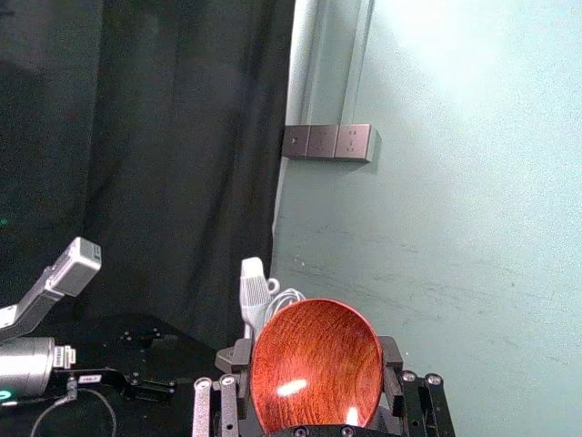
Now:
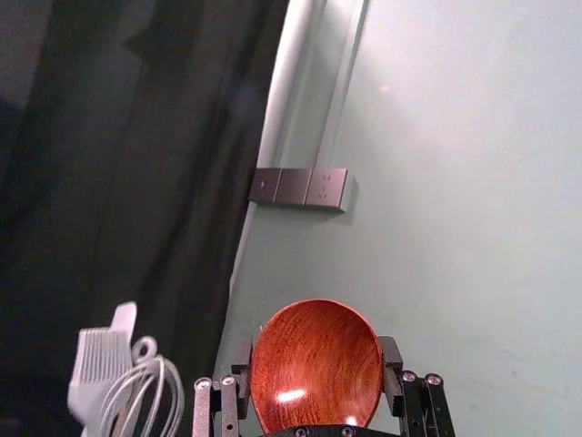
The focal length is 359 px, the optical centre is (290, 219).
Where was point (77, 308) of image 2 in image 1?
[155, 259]
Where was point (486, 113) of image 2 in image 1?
[495, 67]
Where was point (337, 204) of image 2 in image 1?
[364, 156]
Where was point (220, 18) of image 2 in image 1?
out of view
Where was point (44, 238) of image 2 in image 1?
[123, 206]
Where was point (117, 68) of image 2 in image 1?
[160, 48]
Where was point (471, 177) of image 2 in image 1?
[481, 127]
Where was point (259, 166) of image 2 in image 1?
[288, 123]
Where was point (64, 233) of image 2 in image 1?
[137, 200]
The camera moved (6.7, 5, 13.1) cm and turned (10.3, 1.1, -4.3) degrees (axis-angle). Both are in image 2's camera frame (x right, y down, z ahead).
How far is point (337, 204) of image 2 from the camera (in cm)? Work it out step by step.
Match in image 1: (364, 156)
Lens distortion: small
Corrected for the turn = (364, 156) rotated by (-10.3, -1.1, 4.3) degrees = (358, 227)
Shift in y = 227 - 204 = 23 px
Pixels from centre = 227 - 219 = 8 px
Depth = (focal length * move down - pixels from centre * move ahead) / shift = (359 * 5 - 8 * 13.1) / 23 = (1795 - 104.8) / 23 = 1690.2 / 23 = 73.5 cm
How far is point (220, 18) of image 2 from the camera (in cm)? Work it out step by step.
Match in image 1: out of view, so can't triangulate
Depth ~ 87.3 cm
